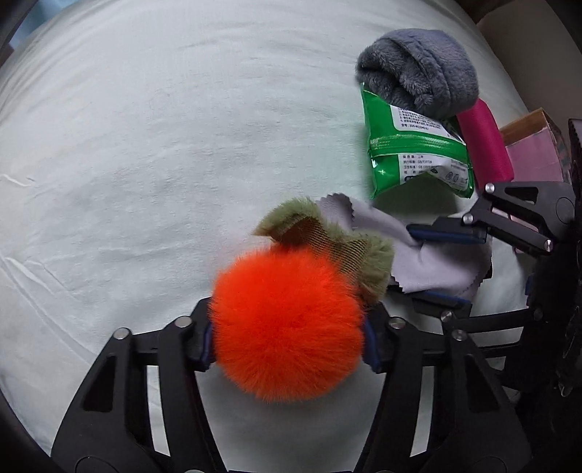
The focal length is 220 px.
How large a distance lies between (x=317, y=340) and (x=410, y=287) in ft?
0.27

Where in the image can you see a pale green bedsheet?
(163, 145)

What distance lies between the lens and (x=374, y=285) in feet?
0.28

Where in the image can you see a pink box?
(535, 153)

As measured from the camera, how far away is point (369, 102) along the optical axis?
0.13 meters

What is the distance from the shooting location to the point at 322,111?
6.41 inches

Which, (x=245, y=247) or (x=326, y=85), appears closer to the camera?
(x=245, y=247)

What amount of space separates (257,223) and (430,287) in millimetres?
120

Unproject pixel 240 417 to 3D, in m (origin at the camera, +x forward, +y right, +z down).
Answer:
(0.114, -0.034, 0.135)

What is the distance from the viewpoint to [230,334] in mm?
78

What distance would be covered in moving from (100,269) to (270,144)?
0.493 ft

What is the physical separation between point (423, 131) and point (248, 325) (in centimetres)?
15.6

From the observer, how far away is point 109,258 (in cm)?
11.4

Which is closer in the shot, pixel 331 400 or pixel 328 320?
pixel 328 320

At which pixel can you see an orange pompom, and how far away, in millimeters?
(287, 327), 75 millimeters

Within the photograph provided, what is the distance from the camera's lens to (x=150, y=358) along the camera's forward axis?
65 millimetres

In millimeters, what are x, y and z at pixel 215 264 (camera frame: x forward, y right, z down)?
(131, -45, 22)

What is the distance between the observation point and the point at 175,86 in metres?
0.14

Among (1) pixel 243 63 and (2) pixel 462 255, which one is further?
(1) pixel 243 63

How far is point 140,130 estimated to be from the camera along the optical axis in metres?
0.13
